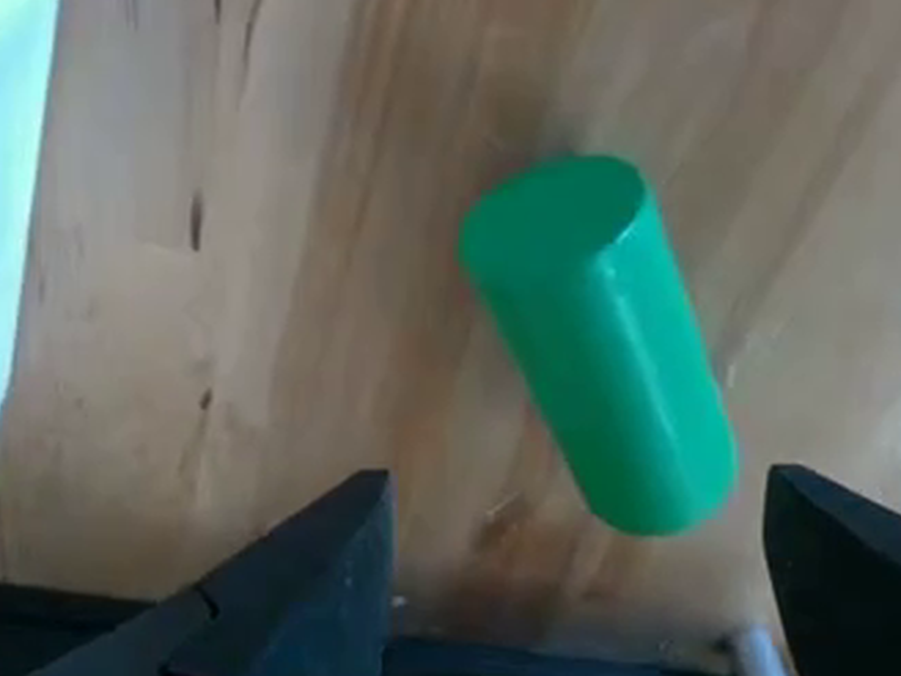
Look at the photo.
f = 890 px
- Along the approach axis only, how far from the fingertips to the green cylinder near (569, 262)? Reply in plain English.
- Something like 2.8 centimeters.
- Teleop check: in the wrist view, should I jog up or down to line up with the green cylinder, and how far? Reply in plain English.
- 2.2 centimeters up relative to the gripper axis.
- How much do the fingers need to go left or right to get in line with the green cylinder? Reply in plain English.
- 0.1 centimeters to the left.
